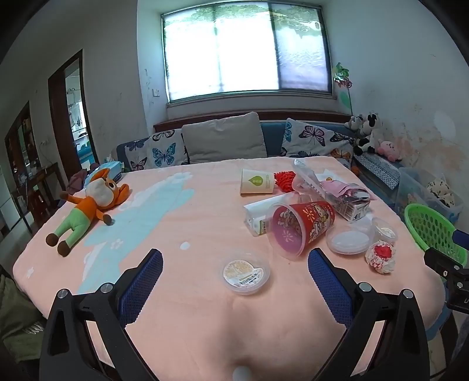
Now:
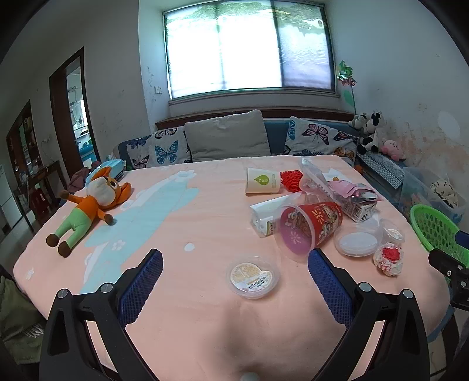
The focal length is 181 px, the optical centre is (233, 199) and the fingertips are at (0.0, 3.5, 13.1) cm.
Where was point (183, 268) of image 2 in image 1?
[179, 265]
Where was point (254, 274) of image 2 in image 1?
[246, 270]
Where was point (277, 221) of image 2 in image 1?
[270, 220]
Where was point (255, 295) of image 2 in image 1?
[247, 291]
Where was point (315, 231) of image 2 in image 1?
[306, 229]
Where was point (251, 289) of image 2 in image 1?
[242, 285]
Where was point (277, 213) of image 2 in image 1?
[269, 212]
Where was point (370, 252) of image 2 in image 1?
[362, 250]
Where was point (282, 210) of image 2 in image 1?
[274, 209]
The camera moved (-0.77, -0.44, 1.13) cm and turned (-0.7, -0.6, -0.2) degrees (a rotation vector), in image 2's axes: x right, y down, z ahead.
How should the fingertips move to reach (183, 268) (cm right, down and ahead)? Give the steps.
Same point in image 1: (179, 265)
Lens distortion: small
With the camera's turn undone = (179, 265) rotated by (0.7, 0.6, 0.2) degrees = (181, 262)
Parallax in y = 262 - 268 = -6 px, too small to triangulate
Depth by eye: about 27.6 cm
Right of the camera: about -8.4 cm
Down from the camera: about 11.3 cm
Offset = (right, down, depth) - fingertips = (-8.4, 11.3, 27.6) - (0.0, 3.5, 13.1) = (-8.4, 7.8, 14.5) cm
If I closed now, would that point be between the fingertips? no
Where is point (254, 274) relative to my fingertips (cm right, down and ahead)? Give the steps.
Same point in image 1: (246, 270)
Lens distortion: small
With the camera's turn undone = (246, 270) rotated by (0.7, 0.6, 0.2) degrees = (248, 268)
Parallax in x = 248 - 254 = -6 px, too small to triangulate
Depth by eye: about 23.9 cm
Right of the camera: about 2.9 cm
Down from the camera: about 10.5 cm
Offset = (right, down, depth) - fingertips = (2.9, 10.5, 23.9) - (0.0, 3.5, 13.1) = (2.9, 7.0, 10.8) cm
If I closed now, would that point be between the fingertips? no
